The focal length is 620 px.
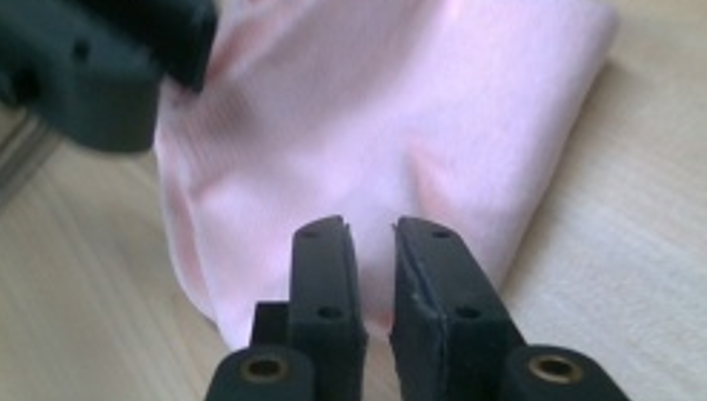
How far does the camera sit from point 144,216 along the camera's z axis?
0.176 m

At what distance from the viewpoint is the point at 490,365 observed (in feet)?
0.236

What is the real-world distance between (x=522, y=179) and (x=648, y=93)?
4.3cm

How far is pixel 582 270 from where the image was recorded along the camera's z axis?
4.81 inches

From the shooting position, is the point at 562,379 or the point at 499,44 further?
the point at 499,44

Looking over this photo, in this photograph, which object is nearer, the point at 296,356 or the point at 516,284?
the point at 296,356

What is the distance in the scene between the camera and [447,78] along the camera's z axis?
5.02 inches

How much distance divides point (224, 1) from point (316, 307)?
0.504 ft

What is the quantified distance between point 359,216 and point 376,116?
0.103ft

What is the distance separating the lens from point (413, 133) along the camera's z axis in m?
0.122

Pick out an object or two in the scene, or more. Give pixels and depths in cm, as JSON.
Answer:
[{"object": "sock", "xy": [384, 90], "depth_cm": 13.9}]

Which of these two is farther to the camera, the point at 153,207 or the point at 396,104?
the point at 153,207

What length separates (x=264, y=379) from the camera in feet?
0.209

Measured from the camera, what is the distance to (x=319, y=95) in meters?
0.140

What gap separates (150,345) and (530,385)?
11.7cm

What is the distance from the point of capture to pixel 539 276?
12.3 centimetres

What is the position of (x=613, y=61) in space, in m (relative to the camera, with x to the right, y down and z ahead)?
(0.056, -0.030, 0.139)

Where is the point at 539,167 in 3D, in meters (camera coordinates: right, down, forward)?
(0.034, -0.006, 0.116)
